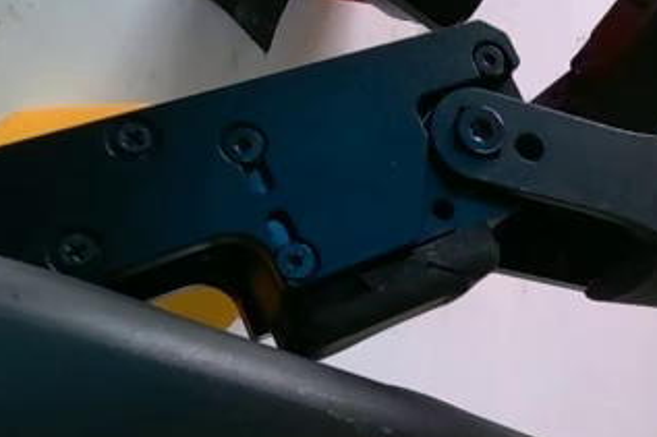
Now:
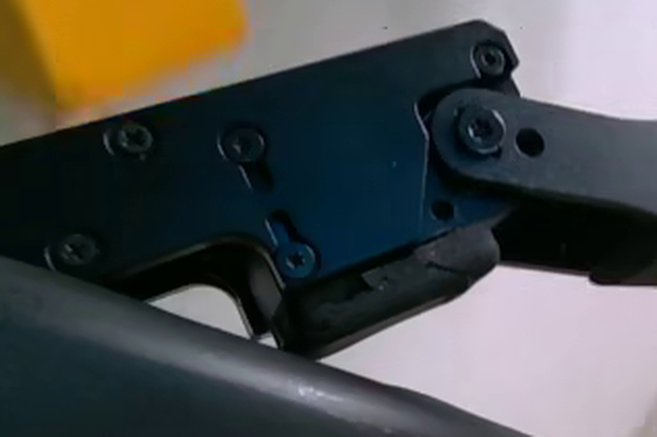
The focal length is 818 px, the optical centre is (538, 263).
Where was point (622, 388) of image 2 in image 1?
out of view
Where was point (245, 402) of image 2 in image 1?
on the gripper
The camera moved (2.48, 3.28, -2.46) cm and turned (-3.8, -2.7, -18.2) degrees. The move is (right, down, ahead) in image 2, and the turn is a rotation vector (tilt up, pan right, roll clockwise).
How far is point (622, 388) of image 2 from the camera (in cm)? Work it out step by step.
In image 1: out of view, so can't triangulate
Estimated depth ≈ 68.3 cm
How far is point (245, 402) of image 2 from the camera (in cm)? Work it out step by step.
In image 1: it moves with the camera, so can't triangulate
Estimated depth ≈ 6.1 cm
